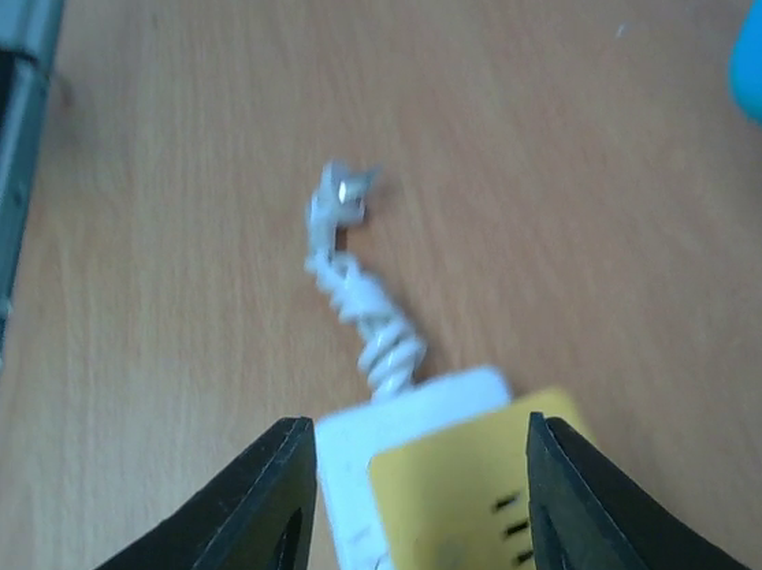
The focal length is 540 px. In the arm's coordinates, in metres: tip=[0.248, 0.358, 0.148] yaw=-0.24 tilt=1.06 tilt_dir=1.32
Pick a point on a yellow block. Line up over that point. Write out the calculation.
Yellow block: pixel (450, 491)
Where the gripper would land: (418, 499)
Error right in the image ≈ 0.009 m
Error up in the image ≈ 0.002 m
Image right, in the arm's axes = (cos(yaw), sin(yaw)) = (cos(-0.24), sin(-0.24)) = (0.971, -0.238)
Image up, in the arm's axes = (-sin(yaw), cos(yaw)) = (0.238, 0.971)
Move = error right × image right + error up × image up = 0.009 × (0.971, -0.238) + 0.002 × (0.238, 0.971) = (0.009, 0.000) m
New position = tip + move = (0.248, 0.358) + (0.009, 0.000) = (0.257, 0.358) m
Length of the move = √(0.009² + 0.000²) = 0.009 m
Lined up before moving (within 0.02 m)? 0.009 < 0.02, so yes
